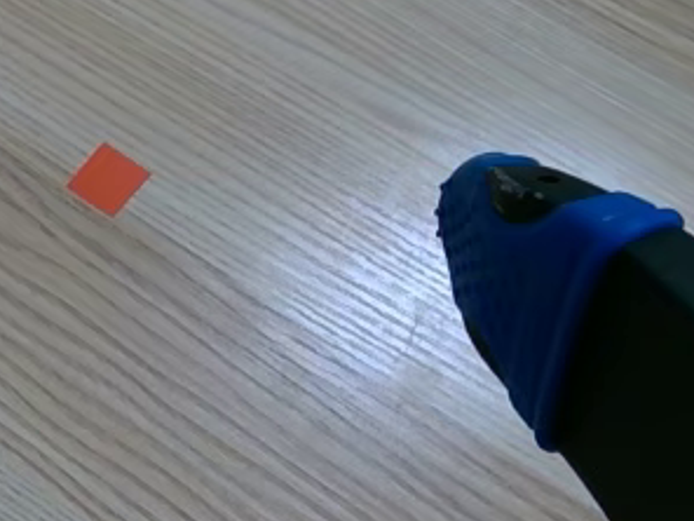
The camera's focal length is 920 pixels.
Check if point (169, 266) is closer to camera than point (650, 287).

no

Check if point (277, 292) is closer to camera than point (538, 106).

yes

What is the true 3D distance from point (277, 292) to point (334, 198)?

around 38 millimetres

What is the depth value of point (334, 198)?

around 303 millimetres

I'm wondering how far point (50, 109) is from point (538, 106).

around 171 millimetres

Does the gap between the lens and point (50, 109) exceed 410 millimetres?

no

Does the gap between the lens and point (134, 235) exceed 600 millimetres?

no

